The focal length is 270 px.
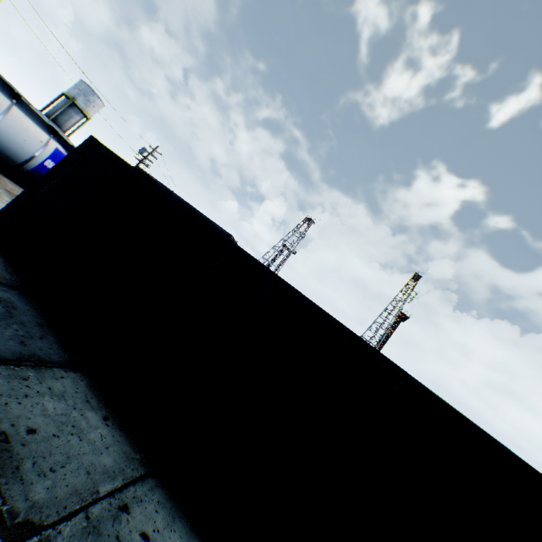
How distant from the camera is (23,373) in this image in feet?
10.5

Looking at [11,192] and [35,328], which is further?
[11,192]

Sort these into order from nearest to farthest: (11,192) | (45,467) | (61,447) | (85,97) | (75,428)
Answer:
(45,467), (61,447), (75,428), (11,192), (85,97)

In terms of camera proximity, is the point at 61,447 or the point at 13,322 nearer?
the point at 61,447

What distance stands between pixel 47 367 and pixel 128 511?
6.84 feet

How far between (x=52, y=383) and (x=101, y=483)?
1434mm

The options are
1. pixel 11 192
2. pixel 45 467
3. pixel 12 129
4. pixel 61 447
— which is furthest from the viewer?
pixel 12 129

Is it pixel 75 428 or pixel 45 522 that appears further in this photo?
pixel 75 428

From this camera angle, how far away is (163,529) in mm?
2826

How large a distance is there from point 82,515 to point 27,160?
14.6 metres

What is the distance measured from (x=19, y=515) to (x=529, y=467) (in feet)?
15.8

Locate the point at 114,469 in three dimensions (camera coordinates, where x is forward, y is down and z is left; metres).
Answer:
(3.01, 2.20, 1.73)

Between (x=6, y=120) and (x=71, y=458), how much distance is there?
44.9 ft

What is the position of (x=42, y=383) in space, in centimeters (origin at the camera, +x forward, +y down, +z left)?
(329, 136, 277)

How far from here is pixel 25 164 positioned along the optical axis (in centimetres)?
1174

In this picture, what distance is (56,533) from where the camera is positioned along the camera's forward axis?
6.90ft

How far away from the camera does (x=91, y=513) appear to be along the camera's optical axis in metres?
2.42

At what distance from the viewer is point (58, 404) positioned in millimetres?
3203

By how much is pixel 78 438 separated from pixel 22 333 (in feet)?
6.06

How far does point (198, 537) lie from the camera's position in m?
3.07

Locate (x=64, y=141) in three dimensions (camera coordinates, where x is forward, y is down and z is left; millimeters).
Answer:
(12758, -6080, 9708)

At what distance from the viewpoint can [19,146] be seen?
11.2 metres

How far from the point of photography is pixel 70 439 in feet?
9.55
